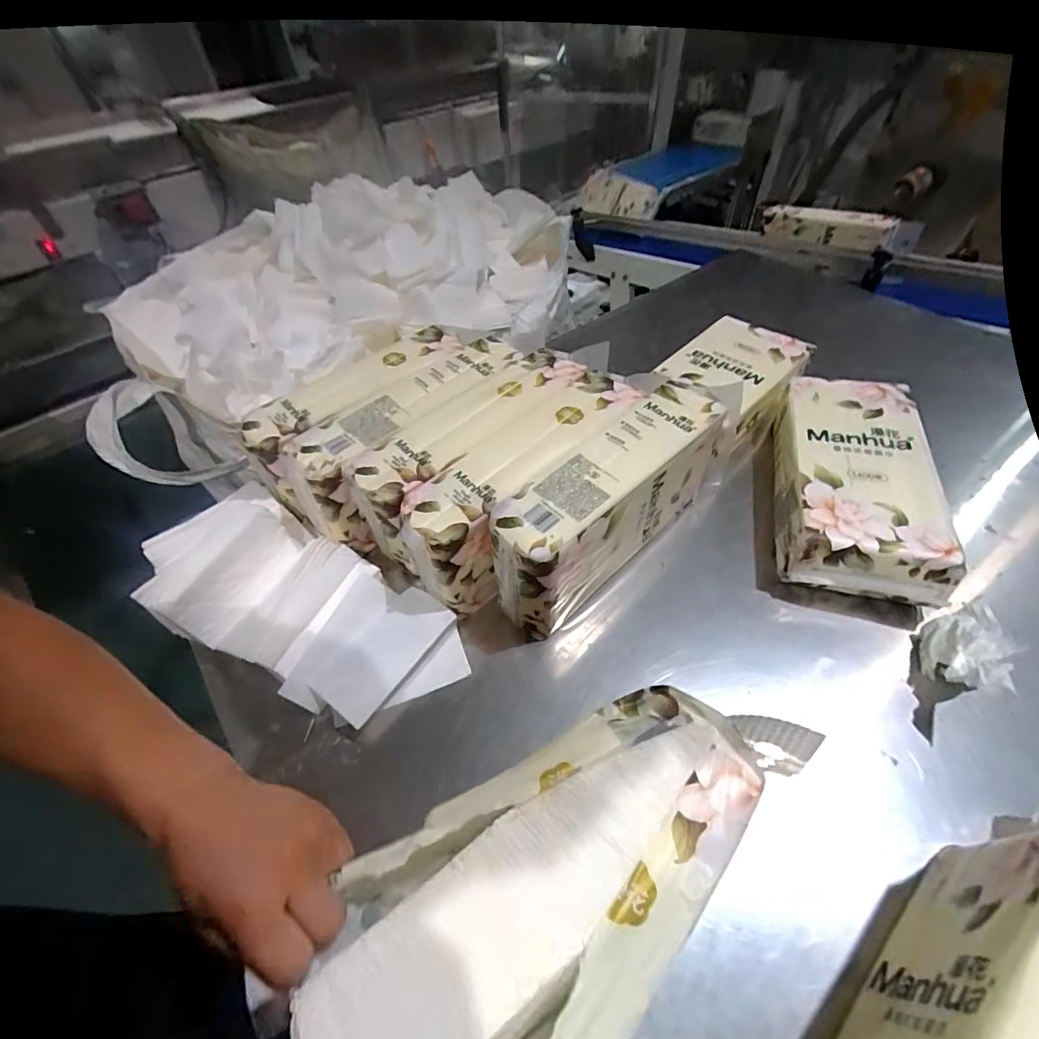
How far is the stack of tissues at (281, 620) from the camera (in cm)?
56.9
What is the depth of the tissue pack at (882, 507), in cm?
62.4
